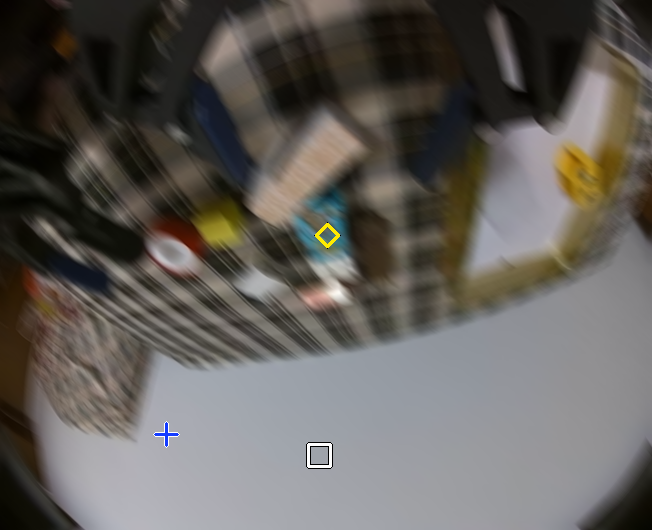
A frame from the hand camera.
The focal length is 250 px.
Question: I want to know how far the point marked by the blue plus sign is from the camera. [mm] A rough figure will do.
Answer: In camera coordinates, the point marked by the blue plus sign has a depth of 405 mm.

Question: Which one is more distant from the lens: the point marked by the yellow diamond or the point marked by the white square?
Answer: Checking the point marked by the yellow diamond against the point marked by the white square, the farther from the camera turns out to be the point marked by the white square.

